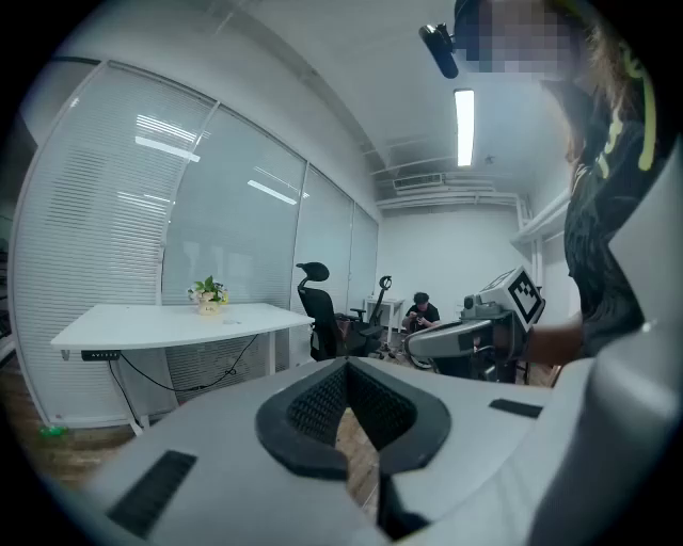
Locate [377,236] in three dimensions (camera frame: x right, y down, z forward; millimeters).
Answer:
(790, -911, 3512)

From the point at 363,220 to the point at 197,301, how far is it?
2.787 metres

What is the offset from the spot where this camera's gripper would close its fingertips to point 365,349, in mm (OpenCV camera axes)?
(202, 598, 1256)

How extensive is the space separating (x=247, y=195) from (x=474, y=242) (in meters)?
3.851

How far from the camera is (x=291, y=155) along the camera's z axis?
56.99 inches

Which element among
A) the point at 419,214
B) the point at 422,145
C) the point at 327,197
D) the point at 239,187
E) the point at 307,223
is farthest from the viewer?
the point at 419,214

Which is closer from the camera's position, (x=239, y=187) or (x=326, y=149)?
(x=239, y=187)

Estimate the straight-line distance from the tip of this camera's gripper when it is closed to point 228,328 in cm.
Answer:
71.9

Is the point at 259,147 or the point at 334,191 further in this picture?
the point at 334,191

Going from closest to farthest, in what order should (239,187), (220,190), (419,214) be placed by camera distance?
(220,190) < (239,187) < (419,214)

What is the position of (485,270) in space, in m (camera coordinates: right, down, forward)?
(2.859, -0.128, 2.607)

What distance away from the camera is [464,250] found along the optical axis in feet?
9.254

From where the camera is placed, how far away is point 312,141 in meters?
1.618

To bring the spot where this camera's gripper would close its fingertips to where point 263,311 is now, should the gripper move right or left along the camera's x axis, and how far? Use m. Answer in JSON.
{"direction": "left", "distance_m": 0.536}

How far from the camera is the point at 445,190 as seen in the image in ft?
8.395

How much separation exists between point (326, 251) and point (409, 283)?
2089 mm

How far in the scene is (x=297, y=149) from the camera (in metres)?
1.463

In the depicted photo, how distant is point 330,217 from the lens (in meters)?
2.074

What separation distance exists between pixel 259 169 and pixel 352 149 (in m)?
2.001

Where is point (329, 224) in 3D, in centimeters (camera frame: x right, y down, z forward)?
(-16.8, -68.9, 205.8)

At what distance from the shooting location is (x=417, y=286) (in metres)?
3.183

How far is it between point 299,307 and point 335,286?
697 millimetres

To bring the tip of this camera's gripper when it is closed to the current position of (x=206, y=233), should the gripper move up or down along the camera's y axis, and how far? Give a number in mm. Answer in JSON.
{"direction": "up", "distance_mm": 358}

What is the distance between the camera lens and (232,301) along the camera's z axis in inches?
43.06

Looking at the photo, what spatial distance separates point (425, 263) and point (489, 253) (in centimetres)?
138.2

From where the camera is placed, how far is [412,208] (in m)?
3.381

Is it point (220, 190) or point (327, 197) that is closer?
point (220, 190)
